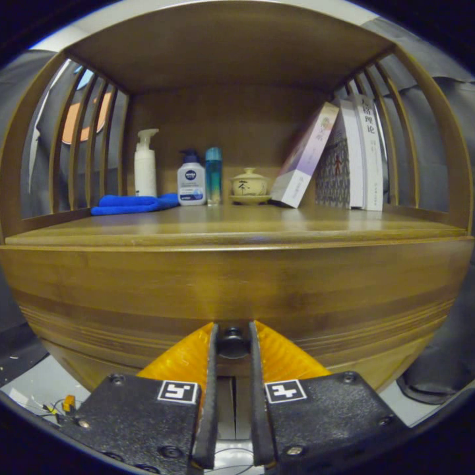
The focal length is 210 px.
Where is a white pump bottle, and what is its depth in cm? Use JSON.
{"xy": [146, 165], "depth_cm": 37.7}
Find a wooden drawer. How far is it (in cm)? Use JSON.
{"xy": [228, 291], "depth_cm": 13.1}
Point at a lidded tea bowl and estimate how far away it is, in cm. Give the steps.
Position in the image: (250, 183)
Endpoints: (231, 185), (268, 187)
Apparent span = sqrt((268 - 231)^2 + (187 - 185)^2) = 37 px
True span: about 7.2 cm
Depth = focal length * true span / apparent span = 210 * 7.2 / 37 = 40.9 cm
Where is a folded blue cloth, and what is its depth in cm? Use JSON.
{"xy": [128, 204], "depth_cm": 33.3}
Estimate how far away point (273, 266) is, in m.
0.127
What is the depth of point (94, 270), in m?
0.128
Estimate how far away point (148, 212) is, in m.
0.326
